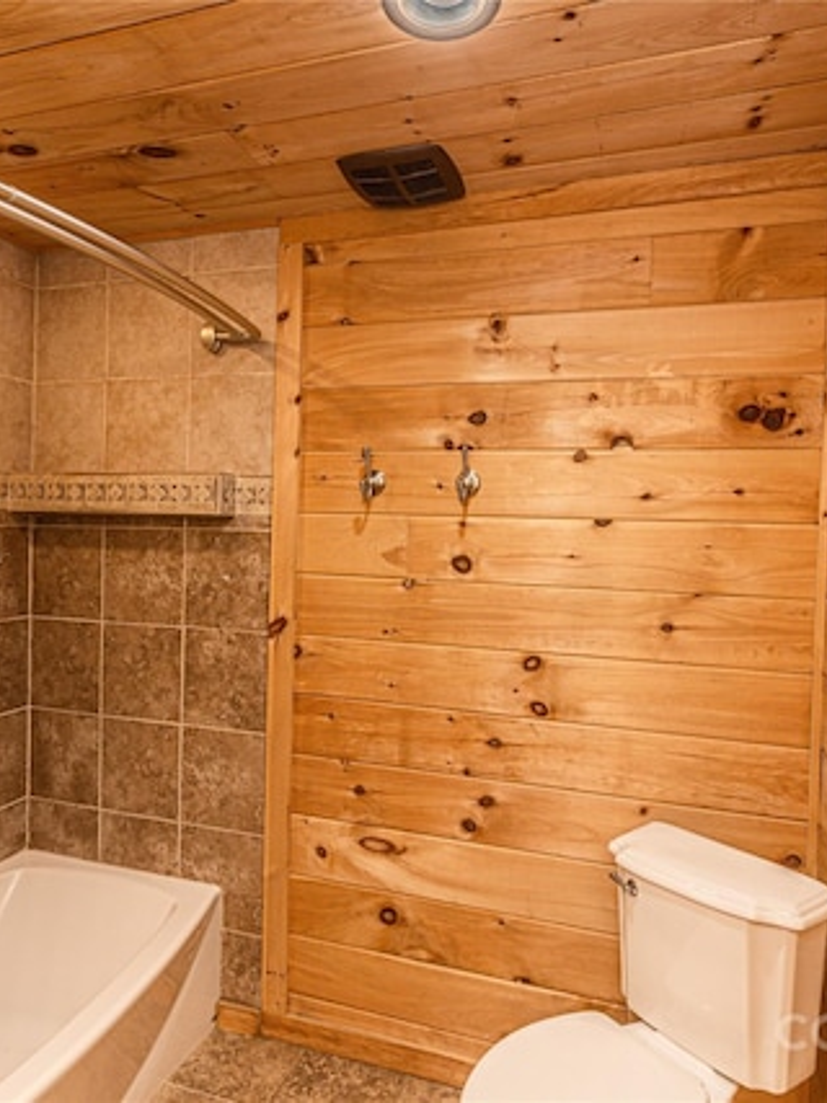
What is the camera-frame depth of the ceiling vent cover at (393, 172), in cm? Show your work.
Opposite edges: (347, 184), (460, 169)
Actual size across the line of sight ≈ 26.5 cm
Size in the image = √((460 - 347)² + (184 - 169)²) = 114 px
Focal length ≈ 750 px
Depth = focal length · actual size / size in the image = 750 · 26.5 / 114 = 174.3 cm
